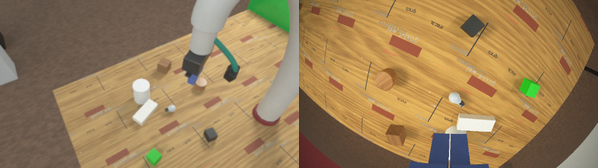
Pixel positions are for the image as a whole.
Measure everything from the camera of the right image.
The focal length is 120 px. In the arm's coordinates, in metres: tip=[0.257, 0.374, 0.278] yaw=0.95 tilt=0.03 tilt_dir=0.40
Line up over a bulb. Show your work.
Bulb: pixel (456, 99)
Going straight down, the gripper lands at: (449, 75)
Error right in the image ~ 0.015 m
Error up in the image ~ -0.046 m
Image right, in the arm's axes = (cos(yaw), sin(yaw)) = (cos(0.95), sin(0.95)) = (0.582, 0.813)
Image up, in the arm's axes = (-sin(yaw), cos(yaw)) = (-0.813, 0.582)
Move = error right * image right + error up * image up = 0.015 * (0.582, 0.813) + (-0.046) * (-0.813, 0.582) = (0.046, -0.015) m
Target = tip + move = (0.257, 0.374) + (0.046, -0.015) = (0.303, 0.359) m
Distance to move = sqrt(0.046**2 + (-0.015)**2) = 0.048 m
Lined up before the move (within 0.02 m)? 0.048 >= 0.02, so no
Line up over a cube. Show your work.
Cube: pixel (529, 88)
Going straight down, the gripper lands at: (449, 75)
Error right in the image ~ 0.190 m
Error up in the image ~ -0.008 m
Image right, in the arm's axes = (cos(yaw), sin(yaw)) = (cos(0.95), sin(0.95)) = (0.582, 0.813)
Image up, in the arm's axes = (-sin(yaw), cos(yaw)) = (-0.813, 0.582)
Move = error right * image right + error up * image up = 0.190 * (0.582, 0.813) + (-0.008) * (-0.813, 0.582) = (0.117, 0.150) m
Target = tip + move = (0.257, 0.374) + (0.117, 0.150) = (0.374, 0.524) m
Distance to move = sqrt(0.117**2 + 0.150**2) = 0.190 m
Lined up before the move (within 0.02 m)? 0.190 >= 0.02, so no
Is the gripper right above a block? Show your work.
Block: pixel (472, 26)
Going straight down, the gripper lands at: (449, 75)
Error right in the image ~ 0.038 m
Error up in the image ~ 0.110 m
Image right, in the arm's axes = (cos(yaw), sin(yaw)) = (cos(0.95), sin(0.95)) = (0.582, 0.813)
Image up, in the arm's axes = (-sin(yaw), cos(yaw)) = (-0.813, 0.582)
Move = error right * image right + error up * image up = 0.038 * (0.582, 0.813) + 0.110 * (-0.813, 0.582) = (-0.067, 0.095) m
Target = tip + move = (0.257, 0.374) + (-0.067, 0.095) = (0.190, 0.469) m
Distance to move = sqrt((-0.067)**2 + 0.095**2) = 0.116 m
Lined up (within 0.02 m)? 0.116 >= 0.02, so no
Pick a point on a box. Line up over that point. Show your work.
Box: pixel (475, 122)
Going straight down, the gripper lands at: (449, 75)
Error right in the image ~ 0.067 m
Error up in the image ~ -0.117 m
Image right, in the arm's axes = (cos(yaw), sin(yaw)) = (cos(0.95), sin(0.95)) = (0.582, 0.813)
Image up, in the arm's axes = (-sin(yaw), cos(yaw)) = (-0.813, 0.582)
Move = error right * image right + error up * image up = 0.067 * (0.582, 0.813) + (-0.117) * (-0.813, 0.582) = (0.134, -0.014) m
Target = tip + move = (0.257, 0.374) + (0.134, -0.014) = (0.391, 0.360) m
Distance to move = sqrt(0.134**2 + (-0.014)**2) = 0.135 m
Lined up before the move (within 0.02 m)? 0.135 >= 0.02, so no
